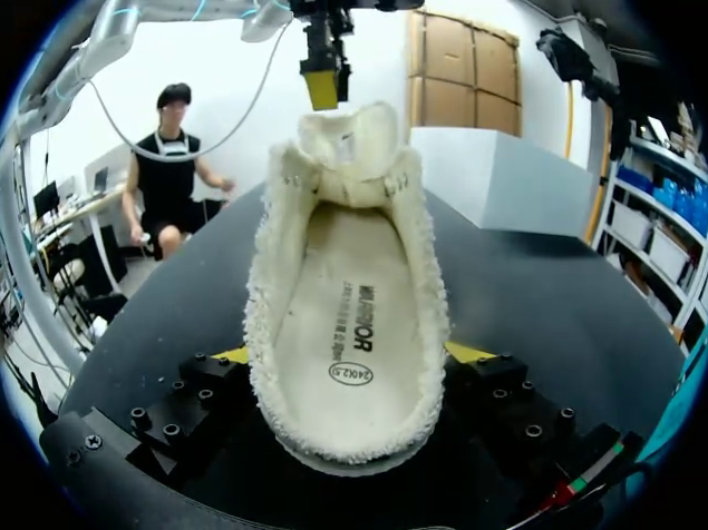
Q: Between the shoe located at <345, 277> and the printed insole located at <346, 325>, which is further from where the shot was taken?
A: The shoe.
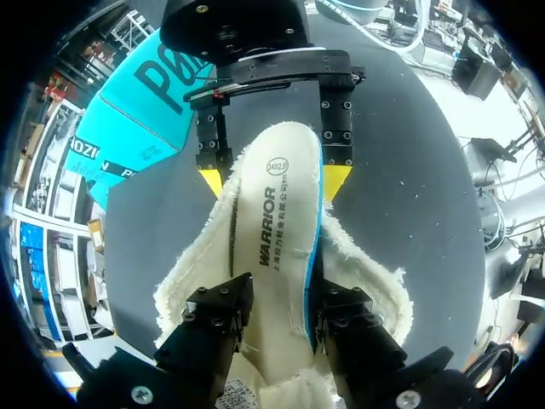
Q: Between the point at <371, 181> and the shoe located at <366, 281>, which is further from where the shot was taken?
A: The point at <371, 181>.
